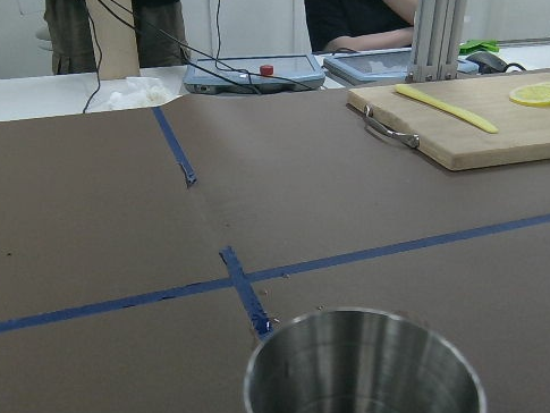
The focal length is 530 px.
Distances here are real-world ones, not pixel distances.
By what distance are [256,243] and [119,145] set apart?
0.249 meters

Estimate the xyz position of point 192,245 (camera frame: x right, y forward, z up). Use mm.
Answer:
(-60, 379, -28)

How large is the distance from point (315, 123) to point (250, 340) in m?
0.377

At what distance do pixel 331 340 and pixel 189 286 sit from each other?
21.4 cm

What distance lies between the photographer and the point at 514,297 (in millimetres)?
323

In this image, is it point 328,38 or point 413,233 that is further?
point 328,38

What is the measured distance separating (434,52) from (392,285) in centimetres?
50.1

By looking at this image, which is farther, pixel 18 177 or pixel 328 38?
pixel 328 38

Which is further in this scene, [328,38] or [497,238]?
[328,38]

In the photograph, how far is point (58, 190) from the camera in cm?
46.3

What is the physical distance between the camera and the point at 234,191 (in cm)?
45.9

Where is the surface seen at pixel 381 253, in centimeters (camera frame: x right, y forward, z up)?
(7.5, 36.9, -3.3)

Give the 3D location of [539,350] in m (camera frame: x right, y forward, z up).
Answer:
(0.143, 0.282, -0.078)

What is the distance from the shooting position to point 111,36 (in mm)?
1172

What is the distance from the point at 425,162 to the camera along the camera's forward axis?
1.684 feet

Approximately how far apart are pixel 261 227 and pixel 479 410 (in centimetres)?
30.1

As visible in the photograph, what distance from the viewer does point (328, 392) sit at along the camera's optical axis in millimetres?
139

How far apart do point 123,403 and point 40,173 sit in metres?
0.313

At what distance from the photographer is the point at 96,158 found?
1.728ft

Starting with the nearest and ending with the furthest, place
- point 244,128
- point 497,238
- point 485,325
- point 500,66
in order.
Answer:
1. point 485,325
2. point 497,238
3. point 244,128
4. point 500,66

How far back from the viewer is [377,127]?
576mm

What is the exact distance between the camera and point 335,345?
0.440 ft

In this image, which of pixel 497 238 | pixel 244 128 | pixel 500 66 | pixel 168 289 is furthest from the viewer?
pixel 500 66
